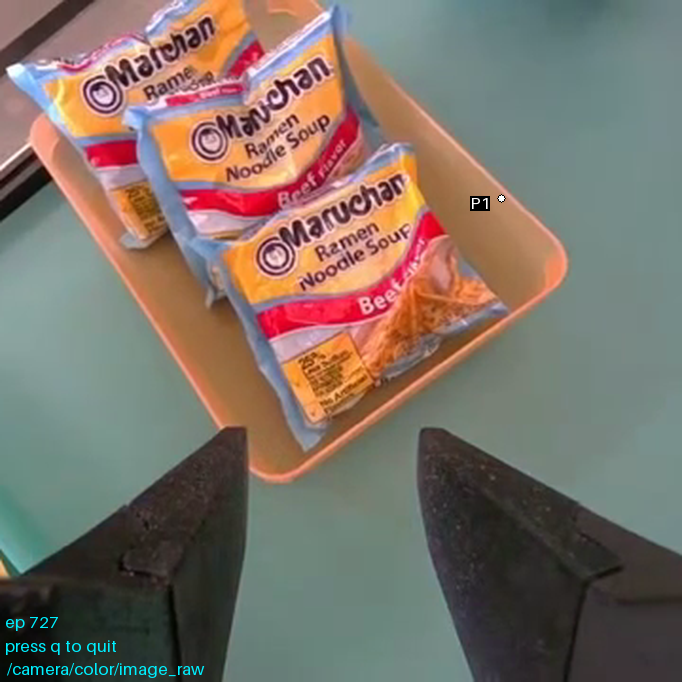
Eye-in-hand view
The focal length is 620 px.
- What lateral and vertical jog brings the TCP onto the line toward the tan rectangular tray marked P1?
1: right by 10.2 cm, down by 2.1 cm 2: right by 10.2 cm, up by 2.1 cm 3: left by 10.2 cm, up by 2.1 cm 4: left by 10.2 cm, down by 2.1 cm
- 2: right by 10.2 cm, up by 2.1 cm
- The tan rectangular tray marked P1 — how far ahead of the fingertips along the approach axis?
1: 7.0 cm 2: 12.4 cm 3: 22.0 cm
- 3: 22.0 cm
